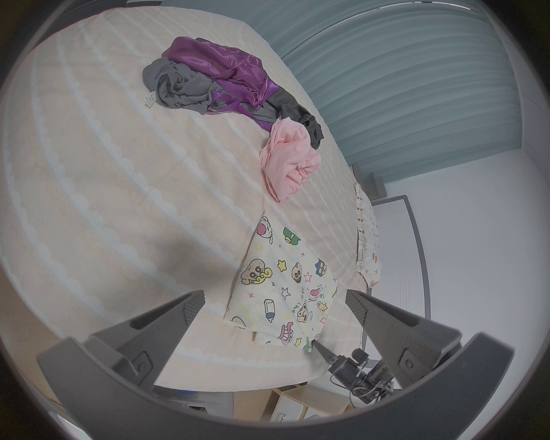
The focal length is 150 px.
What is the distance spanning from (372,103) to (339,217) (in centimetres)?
116.2

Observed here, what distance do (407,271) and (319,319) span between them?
98.2 centimetres

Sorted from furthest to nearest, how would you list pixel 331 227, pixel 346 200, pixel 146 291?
1. pixel 346 200
2. pixel 331 227
3. pixel 146 291

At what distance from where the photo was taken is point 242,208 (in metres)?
0.269

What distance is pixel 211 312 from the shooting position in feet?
0.606

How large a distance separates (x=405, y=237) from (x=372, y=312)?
138.1 cm

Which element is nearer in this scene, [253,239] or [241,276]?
[241,276]

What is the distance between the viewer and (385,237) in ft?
3.553

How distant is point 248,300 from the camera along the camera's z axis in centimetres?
19.5

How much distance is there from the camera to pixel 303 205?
1.425ft

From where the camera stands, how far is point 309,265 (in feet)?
1.066

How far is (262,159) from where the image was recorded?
33.1 centimetres

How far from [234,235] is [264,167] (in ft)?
0.560

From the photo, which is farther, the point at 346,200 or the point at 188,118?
the point at 346,200

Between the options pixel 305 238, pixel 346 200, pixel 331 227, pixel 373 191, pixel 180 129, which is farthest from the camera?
pixel 373 191

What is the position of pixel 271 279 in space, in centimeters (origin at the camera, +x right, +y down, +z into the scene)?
(-0.4, 9.5, 22.7)

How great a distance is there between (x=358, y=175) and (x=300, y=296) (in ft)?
5.353

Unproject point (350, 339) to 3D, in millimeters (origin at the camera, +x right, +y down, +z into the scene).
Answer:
(388, 603, 571)

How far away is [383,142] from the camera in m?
1.158

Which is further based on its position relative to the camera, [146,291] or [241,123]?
[241,123]

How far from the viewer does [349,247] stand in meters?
0.714

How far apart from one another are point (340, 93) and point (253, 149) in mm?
1270

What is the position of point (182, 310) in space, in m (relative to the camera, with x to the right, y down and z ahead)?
(-0.050, 0.049, 0.065)
